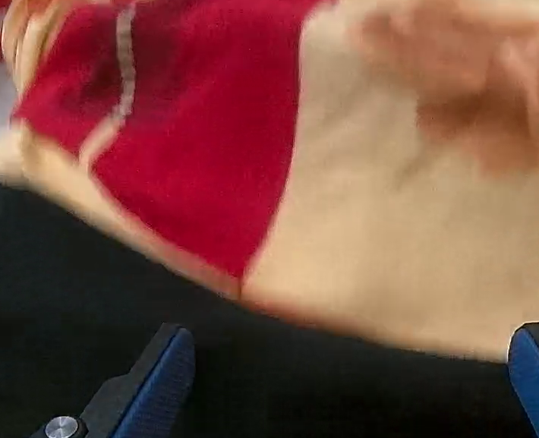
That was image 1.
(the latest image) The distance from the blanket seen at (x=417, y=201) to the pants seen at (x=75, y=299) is 15.5 centimeters.
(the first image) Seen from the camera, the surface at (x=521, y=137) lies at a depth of 17.4 centimeters.
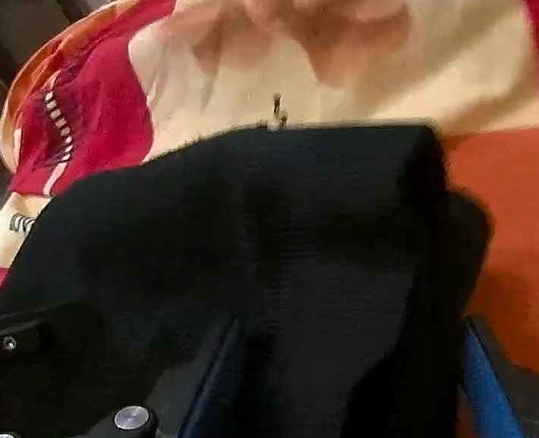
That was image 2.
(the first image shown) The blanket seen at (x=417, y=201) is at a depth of 20.0 centimeters.
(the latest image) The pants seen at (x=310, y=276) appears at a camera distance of 12.4 centimeters.
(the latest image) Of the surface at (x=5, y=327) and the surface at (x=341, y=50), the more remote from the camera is the surface at (x=341, y=50).
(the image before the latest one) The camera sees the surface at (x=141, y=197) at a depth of 24.2 centimeters.
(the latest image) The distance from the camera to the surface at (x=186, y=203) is 14.3 centimeters.
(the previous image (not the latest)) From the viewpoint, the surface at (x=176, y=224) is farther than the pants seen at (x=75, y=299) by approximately 4.3 centimeters.
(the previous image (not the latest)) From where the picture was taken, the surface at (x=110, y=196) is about 24.7 centimeters away.
